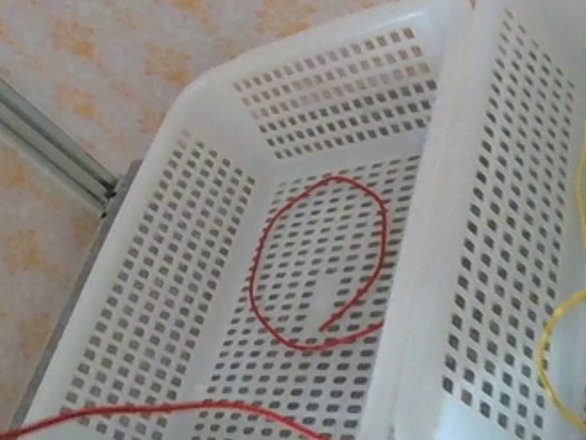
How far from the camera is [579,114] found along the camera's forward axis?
0.450 m

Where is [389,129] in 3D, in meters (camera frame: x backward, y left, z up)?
(-0.538, -0.073, 0.069)

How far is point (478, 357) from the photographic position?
0.323 m

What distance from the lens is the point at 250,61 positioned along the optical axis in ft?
1.807

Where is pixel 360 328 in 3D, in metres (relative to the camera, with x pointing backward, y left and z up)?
(-0.459, -0.045, -0.072)

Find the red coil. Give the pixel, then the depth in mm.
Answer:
(325,259), 517 mm

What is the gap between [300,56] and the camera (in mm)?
526

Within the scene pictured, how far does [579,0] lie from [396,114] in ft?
0.477

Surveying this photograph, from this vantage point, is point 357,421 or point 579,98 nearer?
point 357,421

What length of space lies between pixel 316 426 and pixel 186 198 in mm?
215

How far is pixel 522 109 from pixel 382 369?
0.187 meters

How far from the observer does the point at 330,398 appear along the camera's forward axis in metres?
0.441

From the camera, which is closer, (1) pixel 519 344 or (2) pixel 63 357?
(1) pixel 519 344

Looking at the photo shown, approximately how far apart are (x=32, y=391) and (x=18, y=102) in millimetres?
313

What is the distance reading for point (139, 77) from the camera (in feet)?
2.251

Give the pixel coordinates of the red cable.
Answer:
(209,407)

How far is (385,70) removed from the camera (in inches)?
19.88

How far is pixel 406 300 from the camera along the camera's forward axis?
0.325 m
